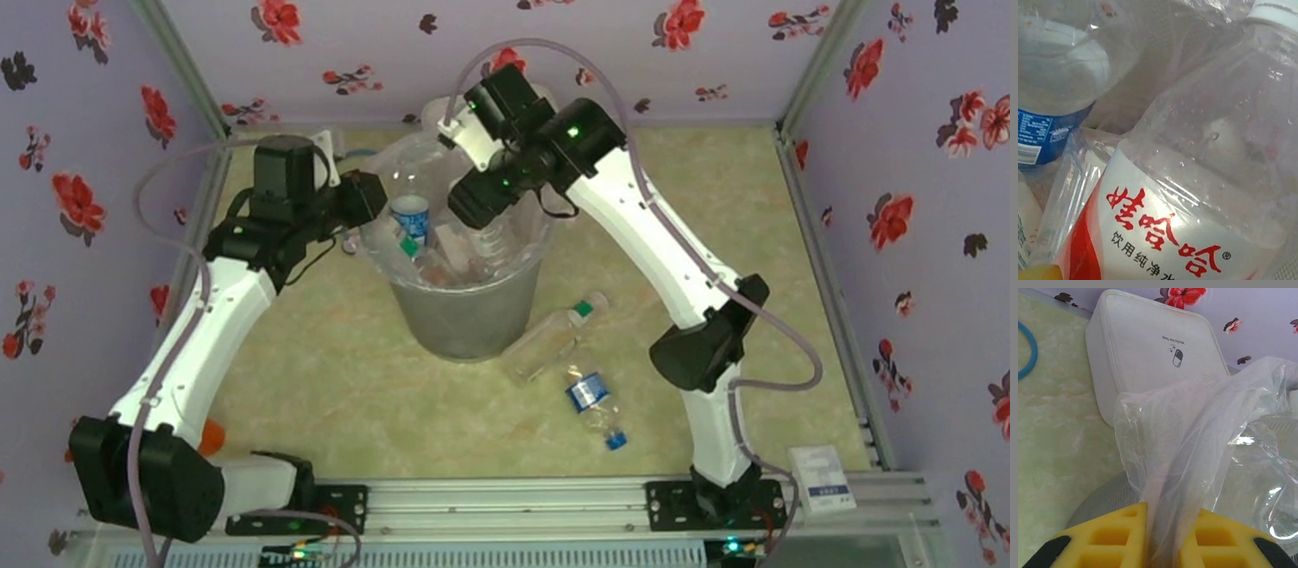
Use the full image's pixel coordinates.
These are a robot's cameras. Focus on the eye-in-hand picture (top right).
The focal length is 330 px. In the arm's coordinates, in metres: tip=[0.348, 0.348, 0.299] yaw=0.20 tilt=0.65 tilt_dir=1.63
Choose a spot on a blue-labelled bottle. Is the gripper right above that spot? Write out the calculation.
Blue-labelled bottle: pixel (1030, 99)
Where the gripper would land: (1189, 277)
Offset right in the image ≈ -0.063 m
Offset up in the image ≈ 0.068 m
Image right, in the arm's axes = (cos(yaw), sin(yaw)) = (cos(0.20), sin(0.20)) = (0.980, 0.199)
Image up, in the arm's axes = (-sin(yaw), cos(yaw)) = (-0.199, 0.980)
Move = offset right · image right + offset up · image up = -0.063 · (0.980, 0.199) + 0.068 · (-0.199, 0.980) = (-0.075, 0.054) m
Target = tip + move = (0.348, 0.348) + (-0.075, 0.054) = (0.273, 0.402) m
Length of the move = √((-0.075)² + 0.054²) = 0.092 m
Lined up (within 0.02 m)? 0.092 ≥ 0.02, so no
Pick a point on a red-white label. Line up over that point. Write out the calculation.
Red-white label: pixel (1198, 216)
Where the gripper would land: (1189, 277)
Offset right in the image ≈ 0.002 m
Offset up in the image ≈ 0.017 m
Image right, in the arm's axes = (cos(yaw), sin(yaw)) = (cos(0.20), sin(0.20)) = (0.980, 0.199)
Image up, in the arm's axes = (-sin(yaw), cos(yaw)) = (-0.199, 0.980)
Move = offset right · image right + offset up · image up = 0.002 · (0.980, 0.199) + 0.017 · (-0.199, 0.980) = (-0.001, 0.017) m
Target = tip + move = (0.348, 0.348) + (-0.001, 0.017) = (0.347, 0.365) m
Length of the move = √((-0.001)² + 0.017²) = 0.017 m
Lined up before the move (within 0.02 m)? 0.017 < 0.02, so yes
